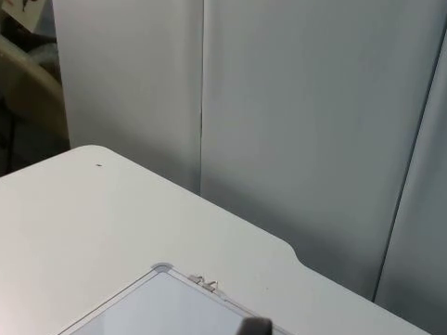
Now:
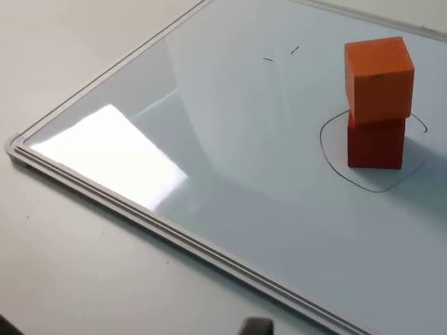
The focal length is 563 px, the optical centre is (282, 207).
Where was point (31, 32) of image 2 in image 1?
out of view
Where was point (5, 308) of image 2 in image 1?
out of view
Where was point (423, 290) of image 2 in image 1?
out of view
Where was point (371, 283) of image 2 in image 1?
out of view
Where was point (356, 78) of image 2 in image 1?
out of view
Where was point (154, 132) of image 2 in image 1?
out of view
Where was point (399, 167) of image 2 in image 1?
out of view
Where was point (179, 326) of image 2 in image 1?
out of view
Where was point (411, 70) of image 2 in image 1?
out of view
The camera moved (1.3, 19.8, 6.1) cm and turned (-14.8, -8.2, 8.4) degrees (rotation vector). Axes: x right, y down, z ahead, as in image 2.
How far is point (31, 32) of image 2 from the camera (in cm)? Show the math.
Same point in image 1: out of view, so can't triangulate
Depth ~ 75.3 cm
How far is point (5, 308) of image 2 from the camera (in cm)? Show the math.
Same point in image 1: out of view, so can't triangulate
Depth ~ 46.3 cm
